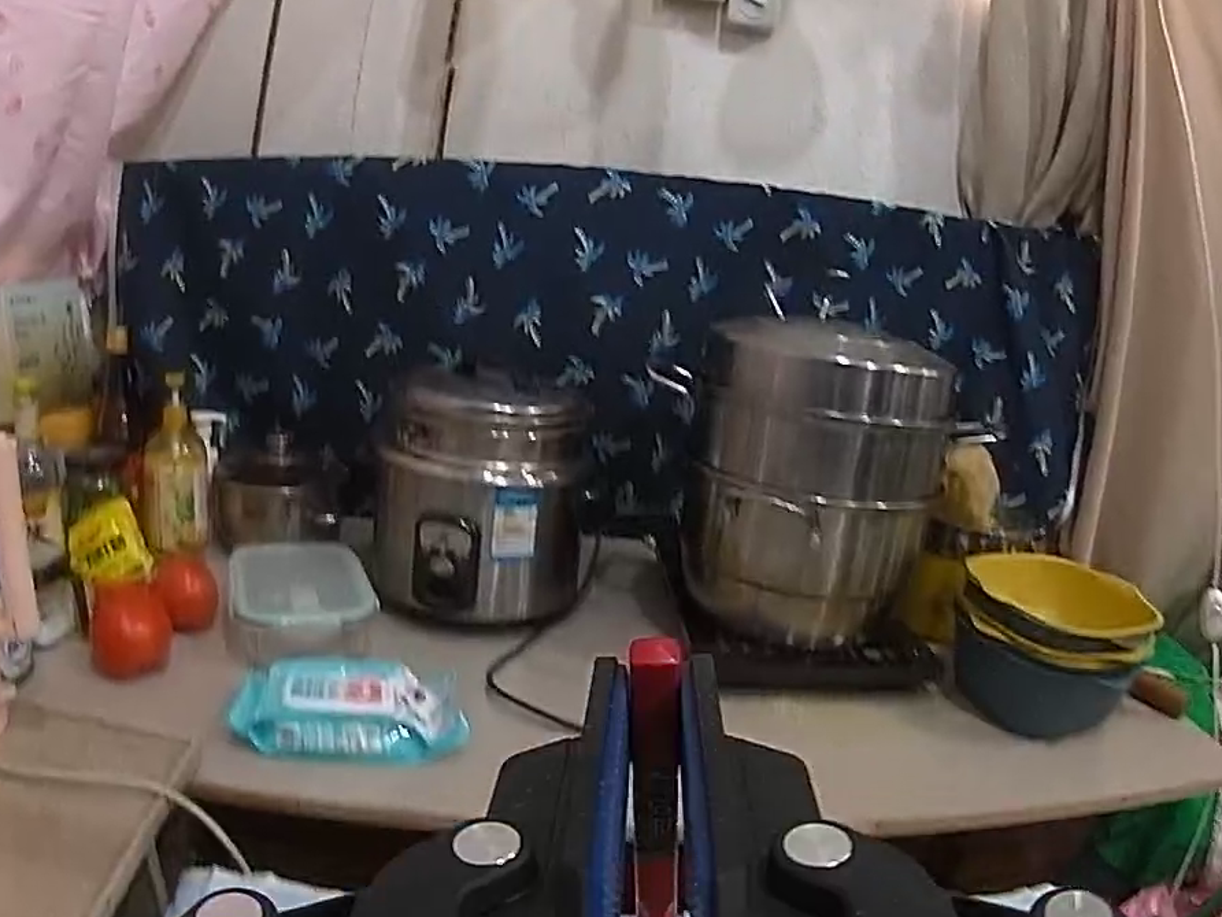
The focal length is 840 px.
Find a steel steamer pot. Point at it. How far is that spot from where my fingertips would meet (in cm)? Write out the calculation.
Where the fingertips would meet: pixel (651, 678), depth ~ 13.1 cm
Steel steamer pot: pixel (822, 426), depth ~ 80.1 cm
Forward = object depth - fingertip depth = 80.1 - 13.1 = 67.0 cm
Right of the fingertips ~ 16.4 cm
Down from the fingertips ~ -6.5 cm
Straight-line distance = sqrt(forward**2 + right**2 + down**2) = sqrt(67.0**2 + 16.4**2 + (-6.5)**2) = 69.3 cm
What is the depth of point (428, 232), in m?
1.060
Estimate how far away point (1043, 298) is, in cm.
113.8
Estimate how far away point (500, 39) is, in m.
1.110
